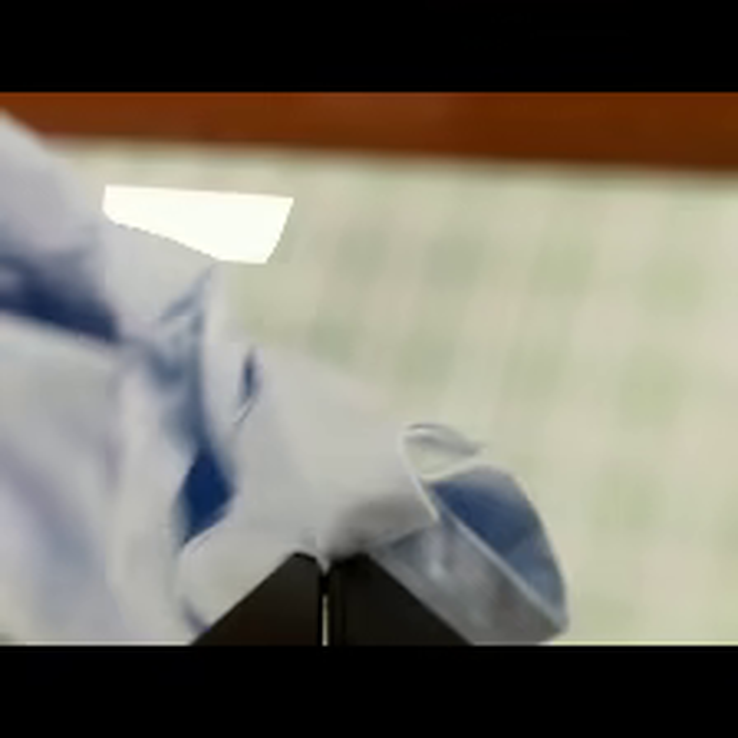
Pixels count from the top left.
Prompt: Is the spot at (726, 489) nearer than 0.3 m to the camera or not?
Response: no

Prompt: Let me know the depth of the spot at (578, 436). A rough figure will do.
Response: 0.48 m

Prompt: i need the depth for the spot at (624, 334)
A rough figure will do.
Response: 0.49 m

